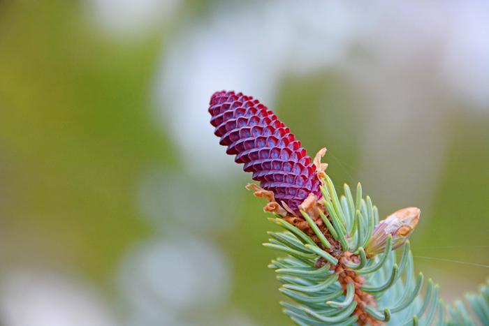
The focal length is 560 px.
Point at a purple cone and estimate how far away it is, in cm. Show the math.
Location: (263, 146)
Endpoints: (214, 93), (318, 195)
Span in the image = sqrt((318 - 214)^2 + (195 - 93)^2) = 146 px
True span: about 4.0 cm
Distance from the camera = focal length * true span / span in the image = 560 * 4.0 / 146 = 15.3 cm
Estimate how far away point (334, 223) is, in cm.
15.3
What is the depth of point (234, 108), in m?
0.153
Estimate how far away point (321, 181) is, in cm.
16.1
